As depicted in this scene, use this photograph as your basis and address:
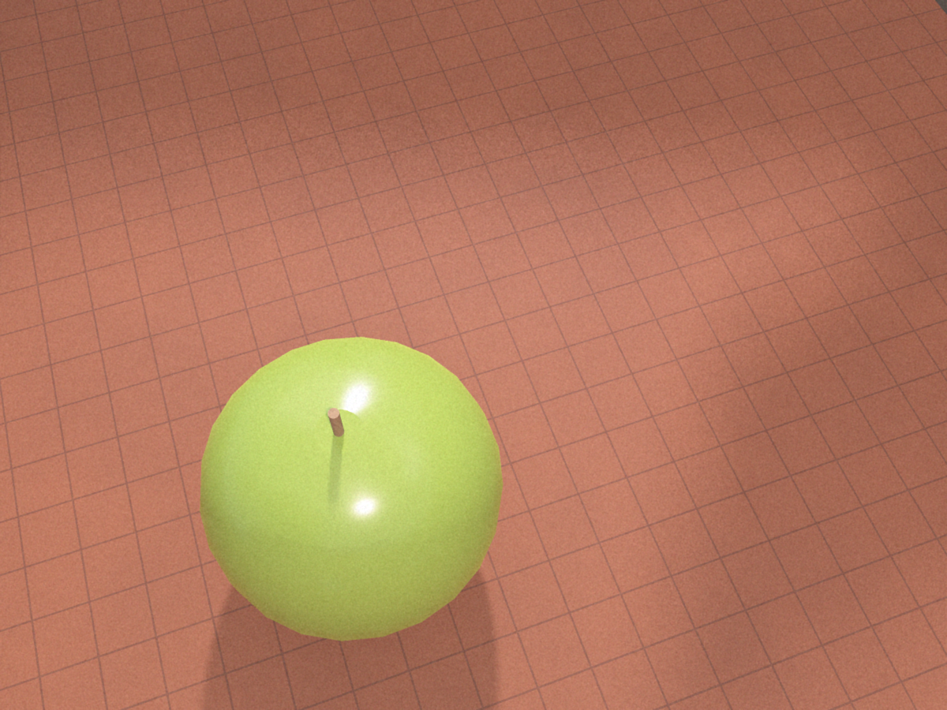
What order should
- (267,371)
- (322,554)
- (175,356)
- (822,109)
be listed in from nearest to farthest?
(322,554), (267,371), (175,356), (822,109)

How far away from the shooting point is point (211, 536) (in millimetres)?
218

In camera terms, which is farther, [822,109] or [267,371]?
[822,109]

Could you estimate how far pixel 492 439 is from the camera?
0.232m

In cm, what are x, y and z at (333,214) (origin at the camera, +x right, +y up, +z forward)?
(-4.8, 4.8, 32.0)

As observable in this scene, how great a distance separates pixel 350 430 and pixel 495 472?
39 millimetres

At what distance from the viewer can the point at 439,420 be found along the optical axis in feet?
0.707

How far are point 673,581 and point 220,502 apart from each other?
0.424 ft

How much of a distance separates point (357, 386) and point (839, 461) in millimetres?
155

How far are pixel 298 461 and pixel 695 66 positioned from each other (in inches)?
9.28

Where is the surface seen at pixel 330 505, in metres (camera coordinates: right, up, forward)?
(-0.031, -0.033, 0.202)

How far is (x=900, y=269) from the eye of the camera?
31.4cm

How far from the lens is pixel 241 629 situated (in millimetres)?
256

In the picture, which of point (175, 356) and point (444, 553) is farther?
point (175, 356)

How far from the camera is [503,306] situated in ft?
1.000

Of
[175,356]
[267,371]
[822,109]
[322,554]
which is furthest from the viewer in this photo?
[822,109]

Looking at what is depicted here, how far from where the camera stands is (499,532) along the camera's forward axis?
0.885 feet

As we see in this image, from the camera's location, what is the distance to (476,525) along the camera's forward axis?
218mm

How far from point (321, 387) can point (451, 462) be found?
0.113 ft

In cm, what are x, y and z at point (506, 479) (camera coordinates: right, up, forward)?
(1.0, -3.7, 27.7)

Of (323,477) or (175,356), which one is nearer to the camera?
(323,477)

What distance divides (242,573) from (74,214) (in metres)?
0.167

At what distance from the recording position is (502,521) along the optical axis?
0.271 m
